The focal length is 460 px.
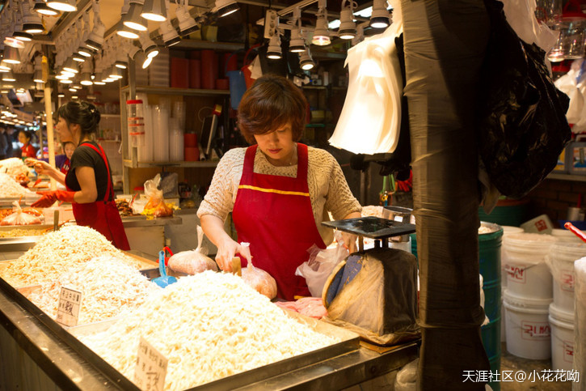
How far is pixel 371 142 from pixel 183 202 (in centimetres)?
463

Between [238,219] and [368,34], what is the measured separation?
12.2 ft

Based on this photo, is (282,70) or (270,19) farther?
(282,70)

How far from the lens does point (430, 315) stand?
1.07m

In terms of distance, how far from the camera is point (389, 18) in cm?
306

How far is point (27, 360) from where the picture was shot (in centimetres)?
155

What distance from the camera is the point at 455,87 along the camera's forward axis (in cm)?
102

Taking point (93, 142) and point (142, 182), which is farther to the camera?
point (142, 182)

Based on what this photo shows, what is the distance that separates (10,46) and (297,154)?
278cm

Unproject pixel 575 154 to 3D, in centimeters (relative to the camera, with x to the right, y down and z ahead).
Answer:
(254, -37, 414)

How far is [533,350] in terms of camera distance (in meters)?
3.67

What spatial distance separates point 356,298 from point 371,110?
1.77 ft

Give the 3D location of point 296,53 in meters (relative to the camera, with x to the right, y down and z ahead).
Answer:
(0.03, -1.47, 4.76)

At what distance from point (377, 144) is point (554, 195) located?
4313 mm

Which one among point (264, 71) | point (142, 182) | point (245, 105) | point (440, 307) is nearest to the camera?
point (440, 307)

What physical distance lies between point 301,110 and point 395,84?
1.00 metres

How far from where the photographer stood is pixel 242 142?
555 centimetres

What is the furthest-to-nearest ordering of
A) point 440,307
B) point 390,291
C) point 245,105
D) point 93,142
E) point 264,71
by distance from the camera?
point 264,71 > point 93,142 > point 245,105 > point 390,291 > point 440,307

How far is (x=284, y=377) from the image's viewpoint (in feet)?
3.61

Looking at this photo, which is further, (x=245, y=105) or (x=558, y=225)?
(x=558, y=225)

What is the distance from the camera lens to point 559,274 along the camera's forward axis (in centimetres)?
328

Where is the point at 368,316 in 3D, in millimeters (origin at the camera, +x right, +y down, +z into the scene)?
(214, 343, 1306)

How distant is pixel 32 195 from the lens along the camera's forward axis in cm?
514
